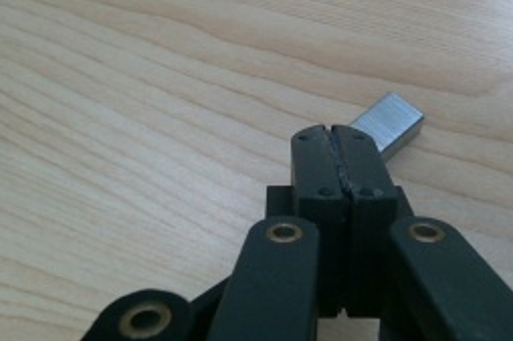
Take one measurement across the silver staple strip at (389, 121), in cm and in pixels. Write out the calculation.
True size ≈ 1.3 cm
Edges: (373, 106), (408, 140)
Size in pixels = √((408 − 373)² + (140 − 106)²) = 49 px
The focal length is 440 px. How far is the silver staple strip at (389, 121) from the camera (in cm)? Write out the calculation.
Distance = focal length × true size ÷ size in pixels = 440 × 1.3 ÷ 49 = 11.7 cm
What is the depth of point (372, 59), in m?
0.14
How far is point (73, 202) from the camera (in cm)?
12.5
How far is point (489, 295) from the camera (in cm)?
5.8
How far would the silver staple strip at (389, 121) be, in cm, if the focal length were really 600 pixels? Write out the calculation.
Distance = focal length × true size ÷ size in pixels = 600 × 1.3 ÷ 49 = 15.9 cm
